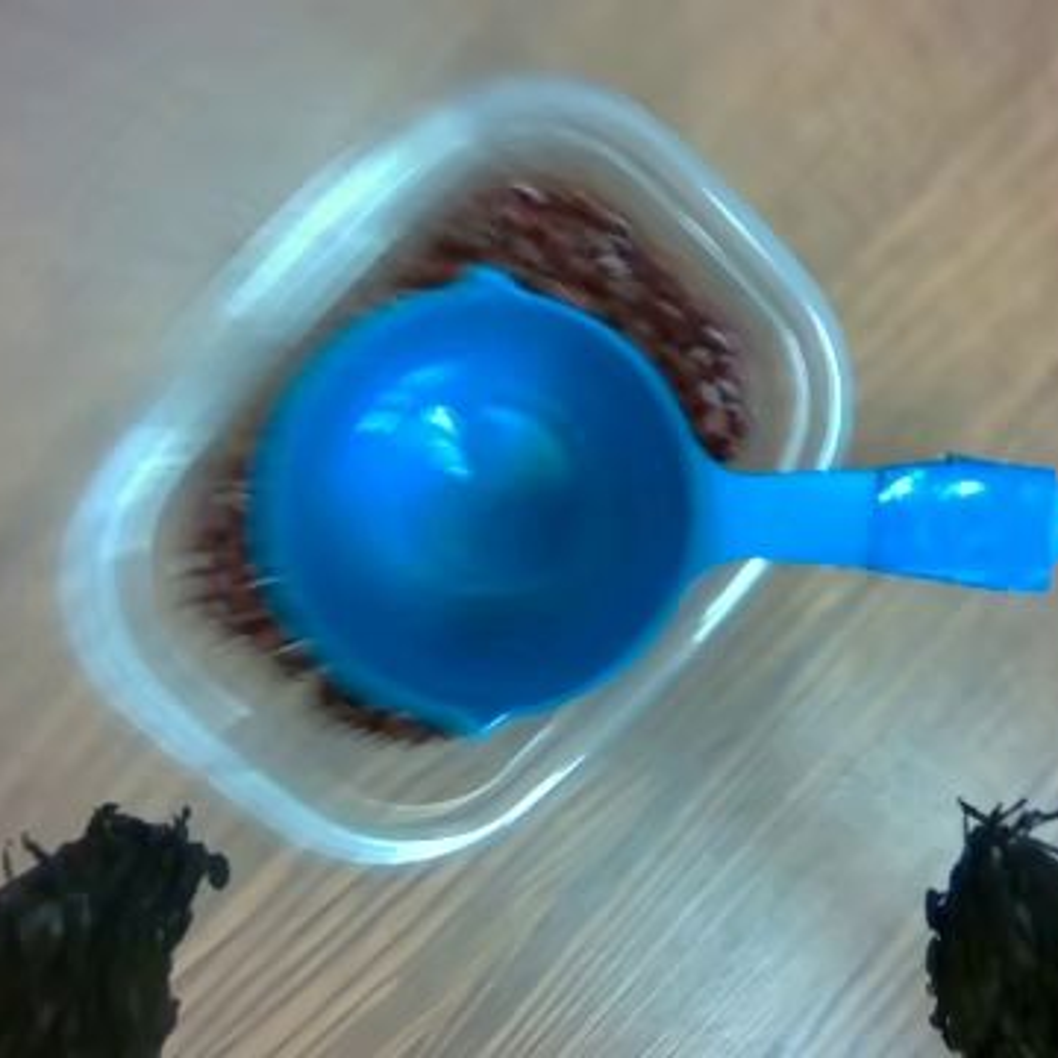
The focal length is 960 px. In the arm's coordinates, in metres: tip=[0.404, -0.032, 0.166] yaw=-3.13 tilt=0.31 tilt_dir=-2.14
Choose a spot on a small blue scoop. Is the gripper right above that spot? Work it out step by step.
Small blue scoop: pixel (498, 504)
Spot straight below the gripper: (478, 572)
Error right in the image ≈ 0.005 m
Error up in the image ≈ 0.017 m
Image right, in the arm's axes = (cos(yaw), sin(yaw)) = (cos(-3.13), sin(-3.13)) = (-1.000, -0.012)
Image up, in the arm's axes = (-sin(yaw), cos(yaw)) = (0.012, -1.000)
Move = error right * image right + error up * image up = 0.005 * (-1.000, -0.012) + 0.017 * (0.012, -1.000) = (-0.005, -0.017) m
New position = tip + move = (0.404, -0.032) + (-0.005, -0.017) = (0.399, -0.049) m
Length of the move = sqrt((-0.005)^2 + (-0.017)^2) = 0.018 m
Lined up (within 0.02 m)? 0.018 < 0.02, so yes
